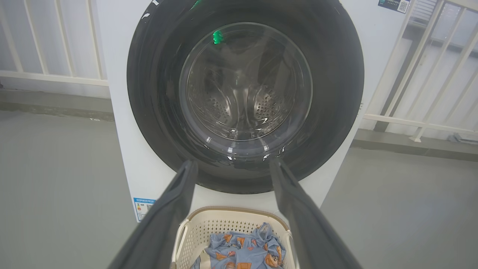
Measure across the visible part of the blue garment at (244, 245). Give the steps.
Real size ≈ 20.1 cm
Opposite edges: (209, 245), (282, 245)
Size in the image = 282 − 209 = 73 px
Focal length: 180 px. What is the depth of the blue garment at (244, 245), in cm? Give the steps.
Depth = focal length × real size / size in the image = 180 × 20.1 / 73 = 49.6 cm
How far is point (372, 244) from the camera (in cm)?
62.8
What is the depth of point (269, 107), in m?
0.456
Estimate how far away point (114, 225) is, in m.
0.582
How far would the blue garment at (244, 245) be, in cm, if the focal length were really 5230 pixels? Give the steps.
Depth = focal length × real size / size in the image = 5230 × 20.1 / 73 = 1440.0 cm
